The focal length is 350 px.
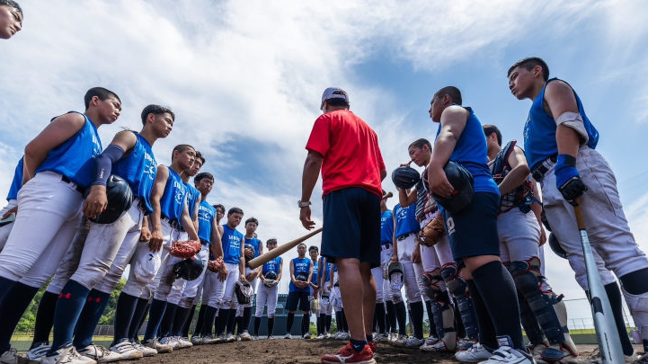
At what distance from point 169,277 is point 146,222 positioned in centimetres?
169

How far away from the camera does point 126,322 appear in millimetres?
3942

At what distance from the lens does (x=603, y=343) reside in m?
2.06

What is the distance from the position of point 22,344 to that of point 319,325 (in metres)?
23.6

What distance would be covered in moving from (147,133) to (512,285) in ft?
13.5

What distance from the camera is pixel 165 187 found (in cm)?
490

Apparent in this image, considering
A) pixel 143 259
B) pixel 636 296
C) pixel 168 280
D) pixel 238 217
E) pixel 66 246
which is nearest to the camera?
pixel 636 296

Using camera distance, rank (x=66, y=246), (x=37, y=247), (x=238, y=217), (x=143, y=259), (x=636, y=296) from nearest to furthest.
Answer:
1. (x=636, y=296)
2. (x=37, y=247)
3. (x=66, y=246)
4. (x=143, y=259)
5. (x=238, y=217)

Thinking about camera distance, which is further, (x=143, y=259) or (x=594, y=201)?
(x=143, y=259)

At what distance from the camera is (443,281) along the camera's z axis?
4666 mm

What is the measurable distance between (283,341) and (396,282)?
2719mm

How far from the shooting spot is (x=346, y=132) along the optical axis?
10.7 ft

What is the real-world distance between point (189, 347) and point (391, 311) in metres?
4.33

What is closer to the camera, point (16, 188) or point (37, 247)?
point (37, 247)

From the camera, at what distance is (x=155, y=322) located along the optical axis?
5160mm

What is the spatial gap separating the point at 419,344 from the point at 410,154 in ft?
9.77

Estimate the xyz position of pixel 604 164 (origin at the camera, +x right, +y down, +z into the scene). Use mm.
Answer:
(2067, -126, 2504)

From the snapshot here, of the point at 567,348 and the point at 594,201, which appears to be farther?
the point at 567,348

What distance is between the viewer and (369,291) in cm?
322

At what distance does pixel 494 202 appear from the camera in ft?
8.70

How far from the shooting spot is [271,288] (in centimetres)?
1036

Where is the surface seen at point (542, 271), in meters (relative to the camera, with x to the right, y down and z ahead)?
(2.23, 0.92, 3.48)

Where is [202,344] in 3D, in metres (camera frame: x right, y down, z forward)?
(-2.39, 3.22, 6.87)
